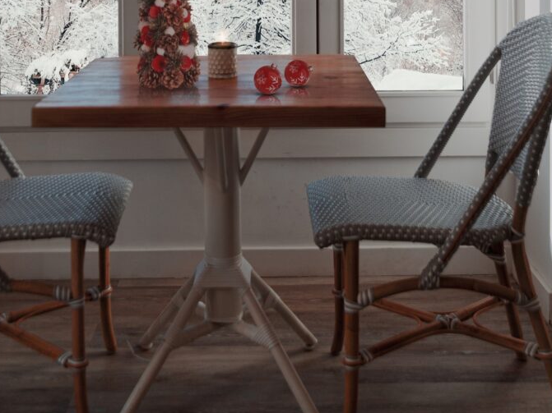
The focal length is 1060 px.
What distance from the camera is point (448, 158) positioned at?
3567 millimetres

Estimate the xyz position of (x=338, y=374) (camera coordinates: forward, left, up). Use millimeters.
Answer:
(2722, -159, -429)

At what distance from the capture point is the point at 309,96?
2265mm

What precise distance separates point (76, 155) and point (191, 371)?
1.04 m

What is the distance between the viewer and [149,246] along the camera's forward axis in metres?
3.56

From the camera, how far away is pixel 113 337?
9.44ft

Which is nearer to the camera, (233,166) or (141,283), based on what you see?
(233,166)

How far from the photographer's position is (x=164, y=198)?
139 inches

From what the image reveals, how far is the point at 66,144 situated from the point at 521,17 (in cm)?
152

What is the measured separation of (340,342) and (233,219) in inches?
20.2

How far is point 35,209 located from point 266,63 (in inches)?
31.2

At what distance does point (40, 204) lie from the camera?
2444 mm

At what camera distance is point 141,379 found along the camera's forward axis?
7.85 feet

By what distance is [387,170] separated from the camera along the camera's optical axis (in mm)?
3551

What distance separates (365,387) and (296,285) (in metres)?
0.87

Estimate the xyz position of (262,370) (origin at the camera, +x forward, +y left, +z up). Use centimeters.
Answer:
(274, 3, -42)

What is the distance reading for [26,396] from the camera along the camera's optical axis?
8.44 ft

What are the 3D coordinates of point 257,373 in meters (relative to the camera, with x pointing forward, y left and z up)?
(2.72, 0.05, -0.43)

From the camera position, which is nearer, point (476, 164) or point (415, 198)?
point (415, 198)

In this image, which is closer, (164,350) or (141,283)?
(164,350)

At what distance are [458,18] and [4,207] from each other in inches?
69.6
